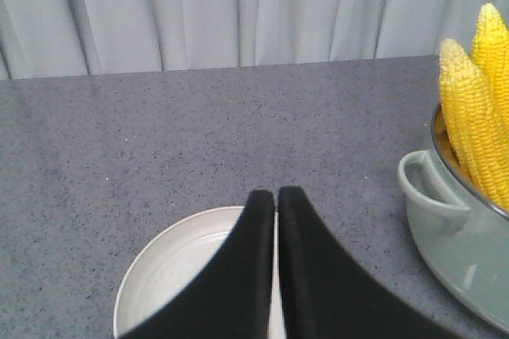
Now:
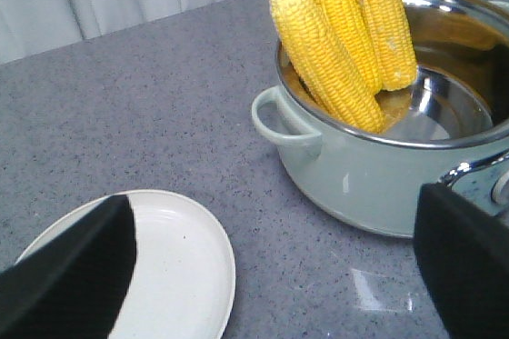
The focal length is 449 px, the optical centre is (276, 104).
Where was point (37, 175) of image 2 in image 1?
[183, 171]
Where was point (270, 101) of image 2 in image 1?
[416, 163]
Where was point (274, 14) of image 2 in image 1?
[444, 82]
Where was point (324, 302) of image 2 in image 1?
out of view
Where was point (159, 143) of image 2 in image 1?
[291, 173]
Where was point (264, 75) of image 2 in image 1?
[400, 138]
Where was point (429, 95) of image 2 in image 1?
out of view
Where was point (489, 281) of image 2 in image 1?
on the gripper
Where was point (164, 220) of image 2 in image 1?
hidden
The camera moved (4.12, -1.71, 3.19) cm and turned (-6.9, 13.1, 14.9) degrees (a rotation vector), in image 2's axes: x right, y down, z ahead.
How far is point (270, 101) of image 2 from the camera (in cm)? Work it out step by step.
Match in image 1: (416, 163)
Lens distortion: small
With the camera's turn undone = (416, 163) rotated by (6.9, -13.1, -14.9) degrees = (313, 84)
Parallax in x = 313 - 270 = 43 px
Pixels from centre = 313 - 276 = 37 px
Depth = (focal length * move right - pixels from centre * move ahead) / parallax = (449 * 4.12 - 37 * 3.19) / 43 = (1849.88 - 118.03) / 43 = 1731.85 / 43 = 40.3 cm
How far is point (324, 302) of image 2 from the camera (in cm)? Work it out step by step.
Match in image 1: out of view, so can't triangulate
Estimated depth ~ 38.0 cm
